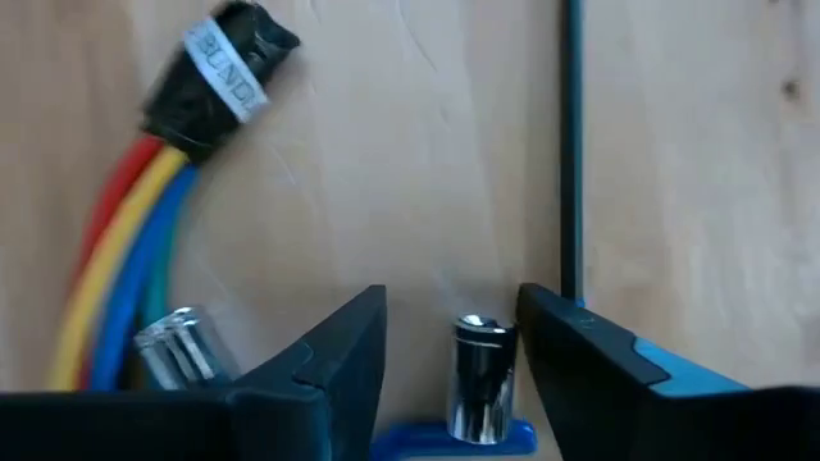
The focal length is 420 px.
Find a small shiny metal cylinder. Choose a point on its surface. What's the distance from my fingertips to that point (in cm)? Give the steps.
Where the fingertips would meet: pixel (459, 304), depth: about 10.9 cm
Small shiny metal cylinder: pixel (479, 414), depth: about 10.1 cm
Ahead = object depth - fingertip depth = 10.1 - 10.9 = -0.8 cm
Right of the fingertips: about 0.4 cm
Down from the fingertips: about 2.5 cm
Distance = sqrt(ahead^2 + right^2 + down^2) = sqrt((-0.8)^2 + 0.4^2 + 2.5^2) = 2.7 cm
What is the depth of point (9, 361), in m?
0.110
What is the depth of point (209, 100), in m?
0.098
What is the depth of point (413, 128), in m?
0.110
